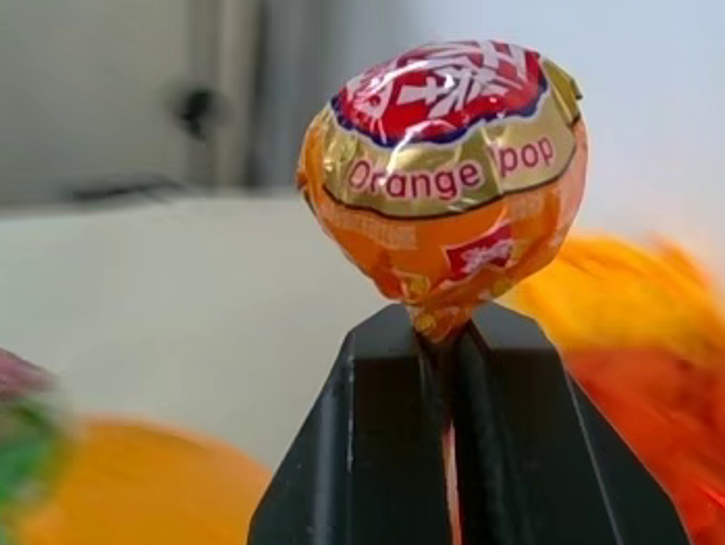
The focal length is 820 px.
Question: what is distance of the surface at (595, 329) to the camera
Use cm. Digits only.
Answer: 64.9

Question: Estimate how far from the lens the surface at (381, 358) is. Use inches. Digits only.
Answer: 3.1

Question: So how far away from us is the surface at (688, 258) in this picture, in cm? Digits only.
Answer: 68.9

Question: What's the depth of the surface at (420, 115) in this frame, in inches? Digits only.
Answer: 3.0

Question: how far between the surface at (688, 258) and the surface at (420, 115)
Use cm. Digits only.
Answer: 67.1

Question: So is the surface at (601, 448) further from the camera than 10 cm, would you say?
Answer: no

